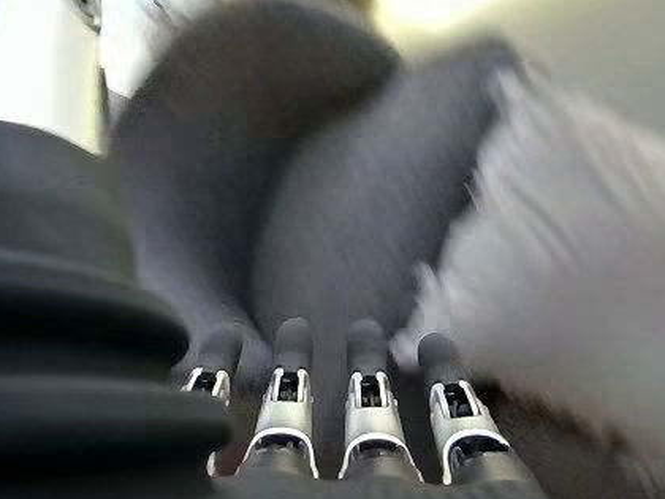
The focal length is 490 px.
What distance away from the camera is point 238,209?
3.469 ft

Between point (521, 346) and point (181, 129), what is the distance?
0.784m

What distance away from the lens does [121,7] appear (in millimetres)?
2165

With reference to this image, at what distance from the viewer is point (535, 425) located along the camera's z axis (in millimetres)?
801

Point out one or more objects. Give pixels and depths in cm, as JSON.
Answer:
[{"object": "cushion", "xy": [619, 281], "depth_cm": 52.6}]

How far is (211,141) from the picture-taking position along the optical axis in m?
1.018

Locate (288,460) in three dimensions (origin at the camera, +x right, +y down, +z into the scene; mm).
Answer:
(-9, 43, 103)

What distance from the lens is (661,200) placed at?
0.536 m

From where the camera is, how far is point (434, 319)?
57.2cm

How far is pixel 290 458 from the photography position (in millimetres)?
104

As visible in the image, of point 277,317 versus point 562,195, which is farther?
point 277,317

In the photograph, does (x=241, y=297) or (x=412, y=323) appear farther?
(x=241, y=297)

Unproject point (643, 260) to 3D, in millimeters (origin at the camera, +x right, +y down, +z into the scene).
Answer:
(320, 10, 527)

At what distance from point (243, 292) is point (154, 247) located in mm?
194

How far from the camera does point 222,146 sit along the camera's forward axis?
3.360ft

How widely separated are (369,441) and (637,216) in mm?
525

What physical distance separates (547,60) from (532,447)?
74.9 centimetres
